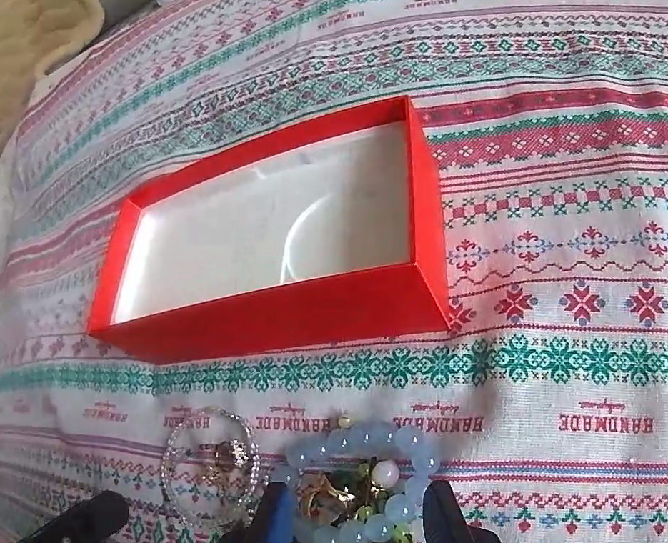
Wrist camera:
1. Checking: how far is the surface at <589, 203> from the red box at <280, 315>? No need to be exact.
Approximately 0.15 m.
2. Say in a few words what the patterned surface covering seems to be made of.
Woven or printed fabric
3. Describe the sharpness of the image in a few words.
Slightly soft and grainy
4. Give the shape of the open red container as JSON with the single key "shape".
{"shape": "rectangular"}
